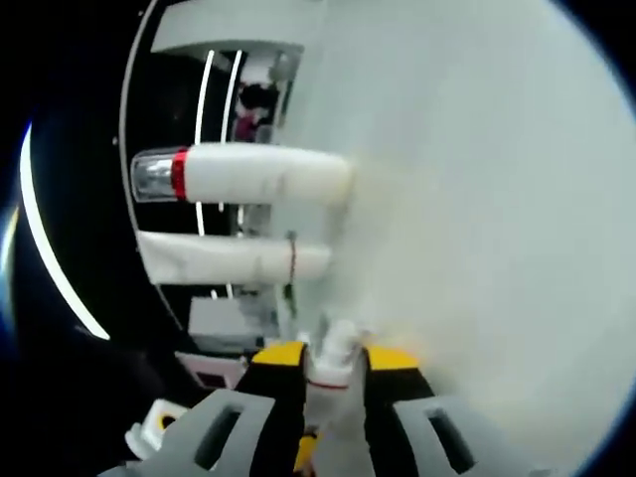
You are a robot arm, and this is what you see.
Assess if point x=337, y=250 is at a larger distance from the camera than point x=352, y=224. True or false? True.
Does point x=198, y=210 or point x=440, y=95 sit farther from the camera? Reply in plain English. Point x=198, y=210, by depth.
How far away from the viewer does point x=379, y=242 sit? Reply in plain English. Depth: 0.123 m.
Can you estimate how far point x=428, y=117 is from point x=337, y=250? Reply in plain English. It comes to 0.130 m.
